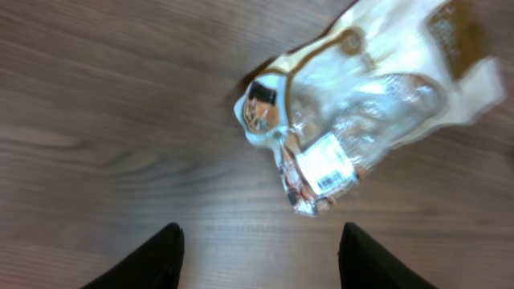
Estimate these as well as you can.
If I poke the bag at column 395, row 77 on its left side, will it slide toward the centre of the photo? No
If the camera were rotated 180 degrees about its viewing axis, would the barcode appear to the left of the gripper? Yes
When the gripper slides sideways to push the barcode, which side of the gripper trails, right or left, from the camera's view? Left
